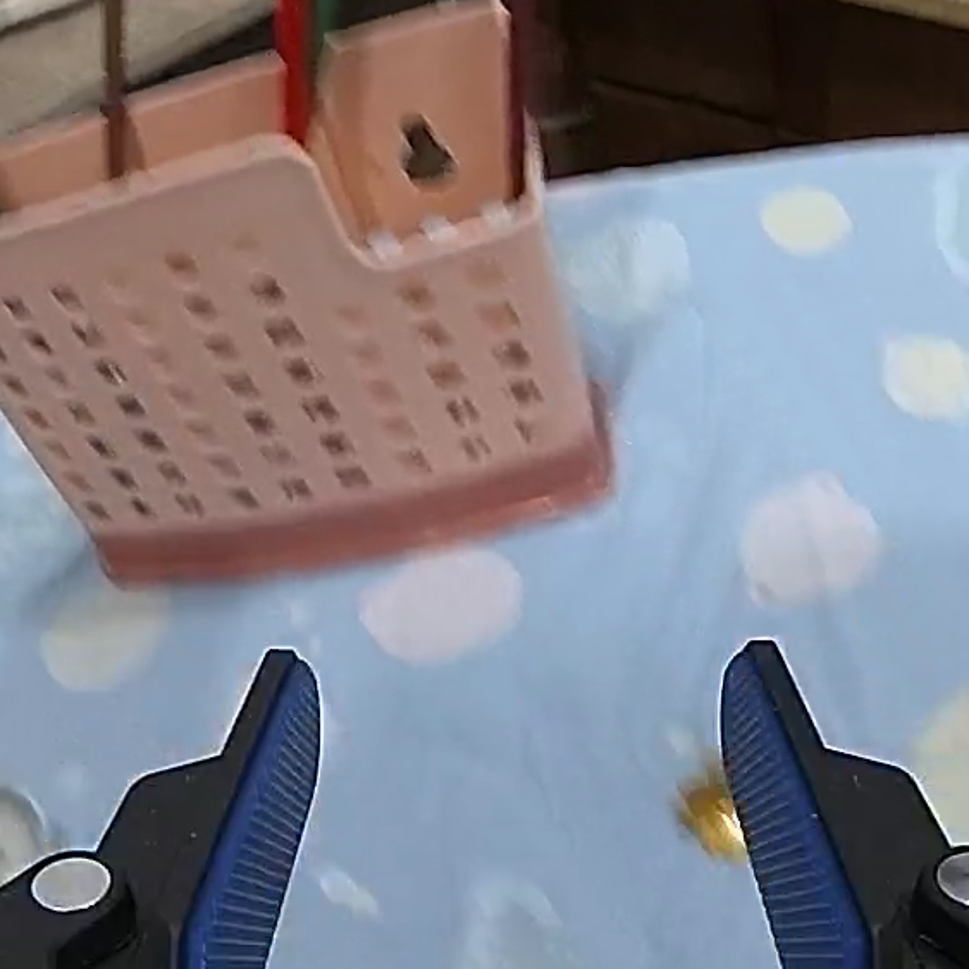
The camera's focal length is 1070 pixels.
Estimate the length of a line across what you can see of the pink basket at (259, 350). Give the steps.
Physical size ≈ 16.0 cm
Opposite edges: (188, 78), (322, 566)
Size in the image = sqrt((322 - 188)^2 + (566 - 78)^2) = 506 px
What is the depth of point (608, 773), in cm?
26.6
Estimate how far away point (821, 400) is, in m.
0.34
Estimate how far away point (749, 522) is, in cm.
31.6
